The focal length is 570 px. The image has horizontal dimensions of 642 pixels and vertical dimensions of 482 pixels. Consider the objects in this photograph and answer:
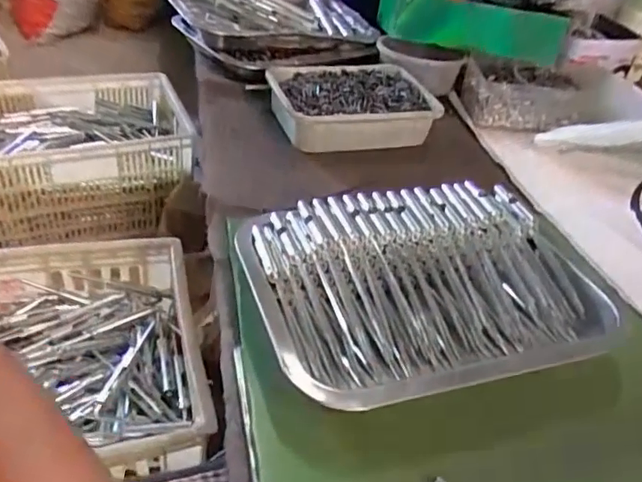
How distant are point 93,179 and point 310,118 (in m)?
0.722

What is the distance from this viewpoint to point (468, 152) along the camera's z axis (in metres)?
0.660

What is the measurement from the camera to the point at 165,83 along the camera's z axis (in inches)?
53.65

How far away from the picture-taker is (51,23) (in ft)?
6.418

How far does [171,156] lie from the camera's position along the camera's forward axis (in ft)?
3.946

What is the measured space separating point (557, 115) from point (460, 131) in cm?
11.7

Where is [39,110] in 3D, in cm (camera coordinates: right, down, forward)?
(-60.1, -27.5, 121.9)

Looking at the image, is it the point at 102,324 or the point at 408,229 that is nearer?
the point at 408,229

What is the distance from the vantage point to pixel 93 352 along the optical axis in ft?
2.549

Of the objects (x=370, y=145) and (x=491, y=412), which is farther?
(x=370, y=145)

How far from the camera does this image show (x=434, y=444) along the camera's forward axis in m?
0.342

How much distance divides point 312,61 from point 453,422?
0.500 metres

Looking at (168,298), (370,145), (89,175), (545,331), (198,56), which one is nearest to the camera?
(545,331)

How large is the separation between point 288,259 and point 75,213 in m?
0.917

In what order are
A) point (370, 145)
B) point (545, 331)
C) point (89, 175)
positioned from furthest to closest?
1. point (89, 175)
2. point (370, 145)
3. point (545, 331)

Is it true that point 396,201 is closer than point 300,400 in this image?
No

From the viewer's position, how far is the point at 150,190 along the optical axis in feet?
4.021

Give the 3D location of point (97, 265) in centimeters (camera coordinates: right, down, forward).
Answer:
(-33.5, 3.8, 84.5)

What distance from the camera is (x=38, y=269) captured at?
82.1 centimetres

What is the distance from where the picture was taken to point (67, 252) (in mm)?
824

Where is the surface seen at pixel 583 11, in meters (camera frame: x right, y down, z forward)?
(0.379, -0.329, 0.845)

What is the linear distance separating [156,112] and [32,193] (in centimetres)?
35.8

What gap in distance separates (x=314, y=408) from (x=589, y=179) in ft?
1.416
